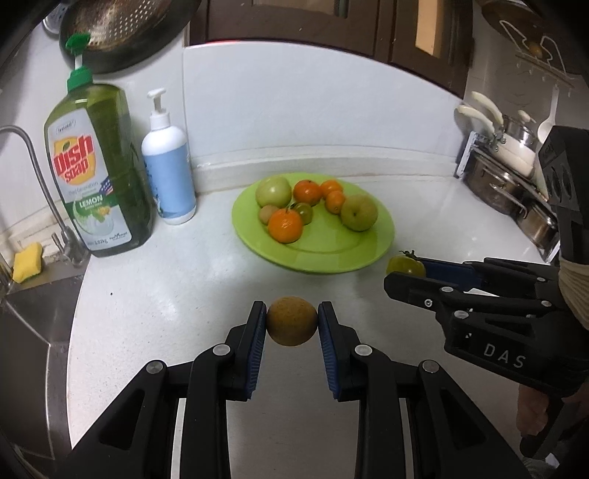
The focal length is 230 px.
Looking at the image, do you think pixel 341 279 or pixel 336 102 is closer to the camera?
pixel 341 279

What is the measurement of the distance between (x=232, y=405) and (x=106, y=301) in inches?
7.27

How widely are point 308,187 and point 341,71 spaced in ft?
0.73

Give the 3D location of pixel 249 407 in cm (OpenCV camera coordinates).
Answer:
(-3.2, 12.2, 14.3)

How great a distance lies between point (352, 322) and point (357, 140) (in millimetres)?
356

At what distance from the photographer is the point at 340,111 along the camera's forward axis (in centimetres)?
34.7

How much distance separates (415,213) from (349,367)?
36.8 centimetres

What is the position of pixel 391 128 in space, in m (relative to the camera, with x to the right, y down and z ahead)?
(0.215, -0.261, 0.400)

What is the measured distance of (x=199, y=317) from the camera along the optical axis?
0.647 ft

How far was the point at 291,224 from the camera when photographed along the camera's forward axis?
0.25m

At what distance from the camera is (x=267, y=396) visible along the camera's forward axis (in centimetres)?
15.1

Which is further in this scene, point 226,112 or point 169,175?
point 226,112

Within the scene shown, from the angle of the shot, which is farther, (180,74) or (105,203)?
(180,74)

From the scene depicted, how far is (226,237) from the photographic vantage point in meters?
0.28

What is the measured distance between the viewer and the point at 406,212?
1.174 feet

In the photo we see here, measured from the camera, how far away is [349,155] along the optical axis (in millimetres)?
408

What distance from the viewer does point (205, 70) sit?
0.23m

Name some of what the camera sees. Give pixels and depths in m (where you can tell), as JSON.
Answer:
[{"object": "white-blue pump bottle", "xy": [169, 177], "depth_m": 0.239}, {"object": "small green tomato", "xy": [303, 213]}, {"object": "round brown fruit", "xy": [291, 321], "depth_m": 0.106}, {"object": "yellow sponge", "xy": [27, 261]}, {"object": "pear-like fruit", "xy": [359, 213], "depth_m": 0.271}, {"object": "green plate", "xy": [324, 254], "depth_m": 0.256}]
